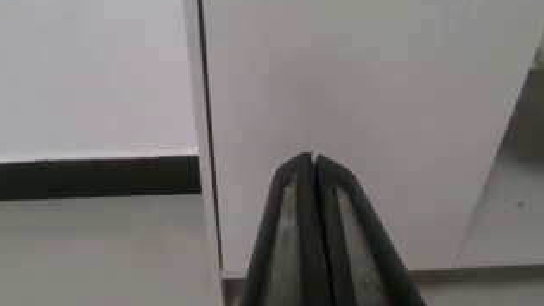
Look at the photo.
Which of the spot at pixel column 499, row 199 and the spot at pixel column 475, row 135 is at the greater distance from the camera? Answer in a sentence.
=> Measured from the camera, the farther of the spot at pixel column 499, row 199 and the spot at pixel column 475, row 135 is the spot at pixel column 499, row 199.
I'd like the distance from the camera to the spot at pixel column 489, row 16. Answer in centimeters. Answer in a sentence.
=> The camera sees the spot at pixel column 489, row 16 at a depth of 40.2 centimetres.
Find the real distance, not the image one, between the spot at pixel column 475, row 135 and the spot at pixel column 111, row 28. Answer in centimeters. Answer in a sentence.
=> The direct distance between the spot at pixel column 475, row 135 and the spot at pixel column 111, row 28 works out to 44.0 centimetres.
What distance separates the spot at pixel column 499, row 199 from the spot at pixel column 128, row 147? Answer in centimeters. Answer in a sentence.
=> The spot at pixel column 499, row 199 and the spot at pixel column 128, row 147 sit about 49.7 centimetres from each other.
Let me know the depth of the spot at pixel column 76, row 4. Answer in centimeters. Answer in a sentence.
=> The camera is separated from the spot at pixel column 76, row 4 by 66.8 centimetres.
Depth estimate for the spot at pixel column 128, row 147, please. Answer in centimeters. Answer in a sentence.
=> The distance from the camera to the spot at pixel column 128, row 147 is 80.8 centimetres.
